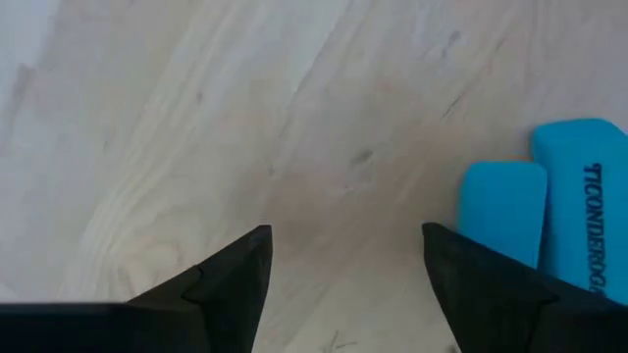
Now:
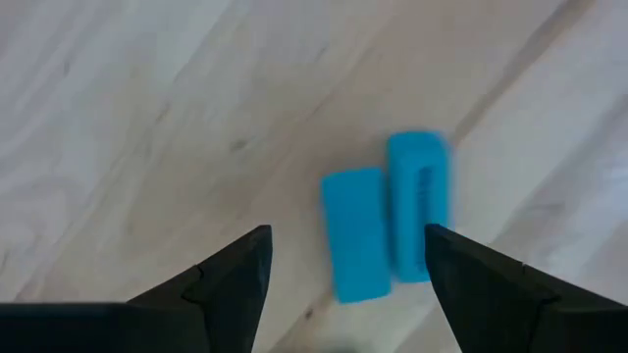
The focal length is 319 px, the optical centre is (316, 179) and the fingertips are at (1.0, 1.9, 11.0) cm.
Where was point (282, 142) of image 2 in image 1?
[410, 148]
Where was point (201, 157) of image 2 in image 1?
[324, 172]
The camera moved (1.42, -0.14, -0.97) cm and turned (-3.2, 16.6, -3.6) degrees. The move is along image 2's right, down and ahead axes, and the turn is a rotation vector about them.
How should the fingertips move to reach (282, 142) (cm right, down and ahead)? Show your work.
In image 1: (410, 148)
Lens distortion: small
Corrected for the turn = (410, 148) rotated by (3.2, -16.6, 3.6) degrees = (318, 134)
Shift in x = 318 − 282 = 36 px
Pixels from centre = 318 − 316 = 2 px
Depth = (focal length × move right − pixels from centre × move ahead) ÷ shift = (319 × 1.42 − 2 × (-0.97)) ÷ 36 = (452.98 − (-1.94)) ÷ 36 = 454.92 ÷ 36 = 12.6 cm
Right of the camera = (x − centre x) × depth ÷ focal length = (282 − 316) × 12.6 ÷ 319 = -1.3 cm
Down from the camera = (y − centre y) × depth ÷ focal length = (142 − 179) × 12.6 ÷ 319 = -1.5 cm
From the fingertips = (right, down, depth) − fingertips = (-1.3, -1.5, 12.6) − (1.0, 1.9, 11.0) = (-2.3, -3.4, 1.6) cm
Between the fingers? no
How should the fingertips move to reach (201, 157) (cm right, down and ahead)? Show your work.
In image 1: (324, 172)
Lens distortion: small
Corrected for the turn = (324, 172) rotated by (3.2, -16.6, 3.6) degrees = (231, 151)
Shift in x = 231 − 201 = 30 px
Pixels from centre = 231 − 316 = -85 px
Depth = (focal length × move right − pixels from centre × move ahead) ÷ shift = (319 × 1.42 − (-85) × (-0.97)) ÷ 30 = (452.98 − 82.45) ÷ 30 = 370.53 ÷ 30 = 12.4 cm
Right of the camera = (x − centre x) × depth ÷ focal length = (201 − 316) × 12.4 ÷ 319 = -4.5 cm
Down from the camera = (y − centre y) × depth ÷ focal length = (157 − 179) × 12.4 ÷ 319 = -0.9 cm
From the fingertips = (right, down, depth) − fingertips = (-4.5, -0.9, 12.4) − (1.0, 1.9, 11.0) = (-5.5, -2.8, 1.4) cm
Between the fingers? no
